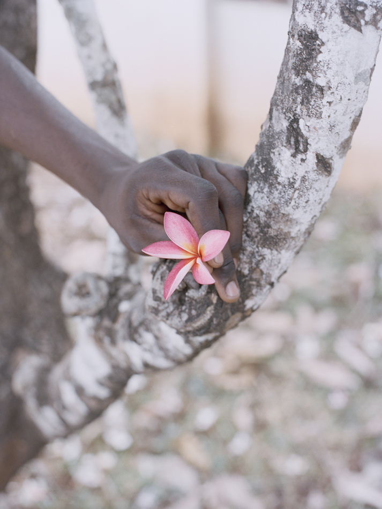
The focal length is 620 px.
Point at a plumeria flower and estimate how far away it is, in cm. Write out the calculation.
Position in the image: (187, 251)
Endpoints: (164, 298), (195, 231)
Size in the image = √((195 − 164)² + (298 − 231)²) = 74 px
Real size ≈ 6.1 cm
Distance = focal length × real size / size in the image = 620 × 6.1 / 74 = 51.1 cm
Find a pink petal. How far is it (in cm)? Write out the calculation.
Position in the image: (166, 250)
Endpoints: (143, 247), (192, 255)
Size in the image = √((192 − 143)² + (255 − 247)²) = 50 px
Real size ≈ 4.1 cm
Distance = focal length × real size / size in the image = 620 × 4.1 / 50 = 50.8 cm
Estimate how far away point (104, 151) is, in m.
0.652
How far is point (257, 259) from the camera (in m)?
0.610
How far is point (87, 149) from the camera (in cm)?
65.1
